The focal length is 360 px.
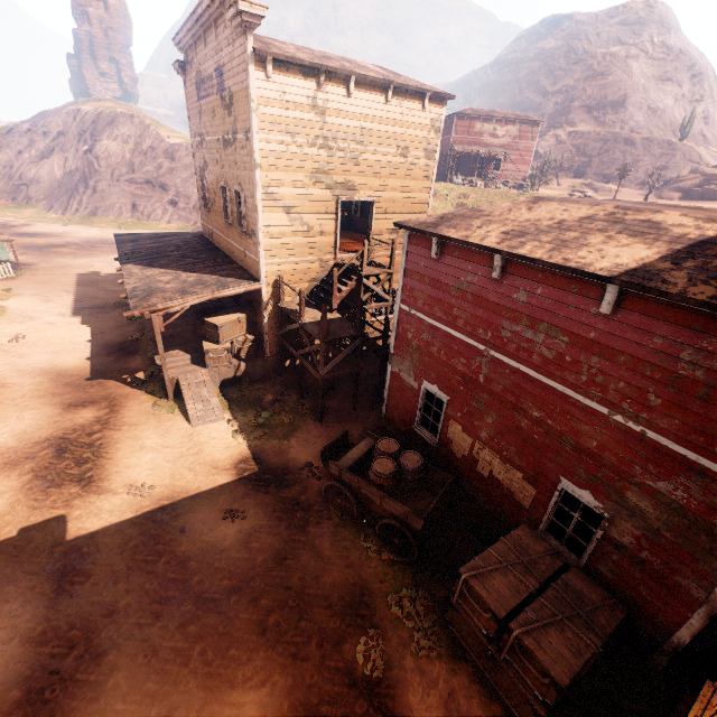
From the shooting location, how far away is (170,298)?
12461 millimetres

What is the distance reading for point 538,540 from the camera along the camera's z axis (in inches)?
292

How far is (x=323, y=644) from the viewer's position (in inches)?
278

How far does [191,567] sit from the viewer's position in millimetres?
8219

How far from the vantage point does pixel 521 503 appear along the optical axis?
7.86 metres

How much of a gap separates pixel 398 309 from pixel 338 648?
7.85m

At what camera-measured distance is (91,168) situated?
160ft

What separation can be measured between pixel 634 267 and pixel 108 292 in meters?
27.4

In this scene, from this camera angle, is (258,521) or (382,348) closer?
(258,521)

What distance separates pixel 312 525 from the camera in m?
9.38

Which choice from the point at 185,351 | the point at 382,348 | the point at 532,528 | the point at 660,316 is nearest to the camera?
the point at 660,316

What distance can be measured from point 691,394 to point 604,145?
62.5m

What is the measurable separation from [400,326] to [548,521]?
5.81 metres

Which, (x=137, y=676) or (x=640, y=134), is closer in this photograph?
(x=137, y=676)

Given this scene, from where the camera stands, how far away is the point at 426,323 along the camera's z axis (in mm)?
9281

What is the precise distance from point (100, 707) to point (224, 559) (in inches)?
115

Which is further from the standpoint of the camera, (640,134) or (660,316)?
(640,134)

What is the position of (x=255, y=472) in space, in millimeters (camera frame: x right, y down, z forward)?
(-3105, 3444, 10859)

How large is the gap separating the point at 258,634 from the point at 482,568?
4.62 m

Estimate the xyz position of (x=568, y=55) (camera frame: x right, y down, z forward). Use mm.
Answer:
(36859, -53175, 62906)

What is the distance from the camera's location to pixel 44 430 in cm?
1177

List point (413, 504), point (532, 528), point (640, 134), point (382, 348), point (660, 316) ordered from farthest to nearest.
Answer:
point (640, 134) > point (382, 348) > point (413, 504) > point (532, 528) > point (660, 316)

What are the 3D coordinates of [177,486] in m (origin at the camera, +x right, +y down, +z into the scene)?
(-5.13, 3.64, 10.17)
